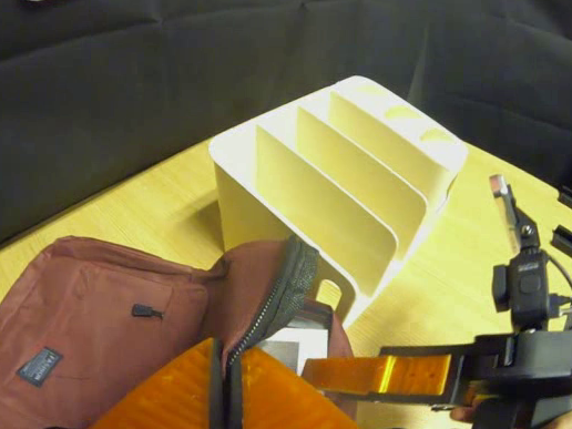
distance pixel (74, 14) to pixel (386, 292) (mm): 571
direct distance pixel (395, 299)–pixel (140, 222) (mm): 407
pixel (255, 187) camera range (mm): 504
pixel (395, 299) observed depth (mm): 462
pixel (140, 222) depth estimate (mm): 527
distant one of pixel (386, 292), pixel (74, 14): pixel (386, 292)
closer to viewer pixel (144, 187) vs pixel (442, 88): pixel (144, 187)
